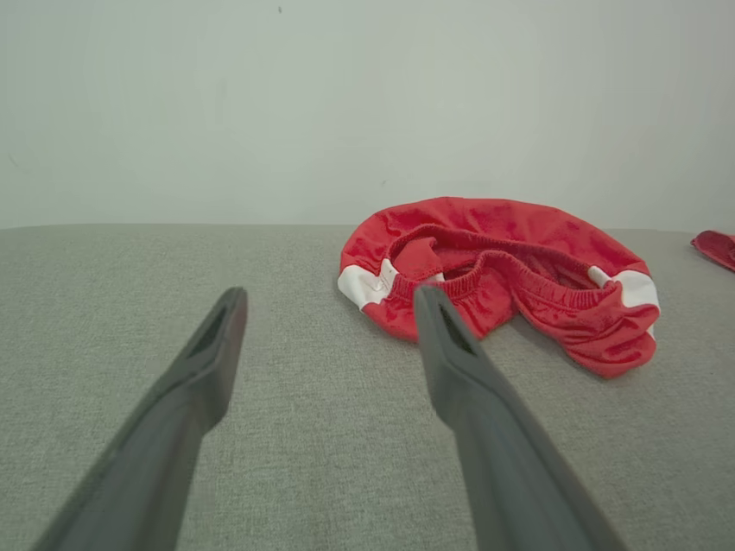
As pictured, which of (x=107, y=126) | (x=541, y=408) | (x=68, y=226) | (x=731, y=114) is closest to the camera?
(x=541, y=408)

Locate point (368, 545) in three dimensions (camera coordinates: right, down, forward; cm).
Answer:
(0.0, 11.4, 18.2)

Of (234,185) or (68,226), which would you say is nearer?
(68,226)

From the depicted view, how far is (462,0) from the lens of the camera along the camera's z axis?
58.8 cm

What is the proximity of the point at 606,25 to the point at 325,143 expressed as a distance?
1.497 feet

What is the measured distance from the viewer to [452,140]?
681 mm

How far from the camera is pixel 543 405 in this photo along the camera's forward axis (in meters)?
0.261

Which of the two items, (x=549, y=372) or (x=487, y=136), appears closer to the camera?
(x=549, y=372)

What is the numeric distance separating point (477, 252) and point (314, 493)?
0.715 ft

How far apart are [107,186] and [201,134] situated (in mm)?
170

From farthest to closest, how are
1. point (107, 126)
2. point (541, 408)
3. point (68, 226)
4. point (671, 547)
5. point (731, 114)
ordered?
1. point (731, 114)
2. point (107, 126)
3. point (68, 226)
4. point (541, 408)
5. point (671, 547)

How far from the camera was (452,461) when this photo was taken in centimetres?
22.0

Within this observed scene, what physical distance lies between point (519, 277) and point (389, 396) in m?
0.135

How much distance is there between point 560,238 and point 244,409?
26.9 cm

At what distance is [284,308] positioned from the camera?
1.008ft

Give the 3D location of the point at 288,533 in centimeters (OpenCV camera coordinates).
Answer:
(-3.4, 11.0, 18.0)

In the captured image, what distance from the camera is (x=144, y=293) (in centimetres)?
31.2

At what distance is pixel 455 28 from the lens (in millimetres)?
605

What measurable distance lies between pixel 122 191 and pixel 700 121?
37.85 inches

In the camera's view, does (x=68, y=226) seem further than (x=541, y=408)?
Yes

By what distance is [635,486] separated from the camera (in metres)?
0.223

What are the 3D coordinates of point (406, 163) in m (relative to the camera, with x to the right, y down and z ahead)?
(0.061, -0.180, 0.684)

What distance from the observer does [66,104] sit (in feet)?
1.788
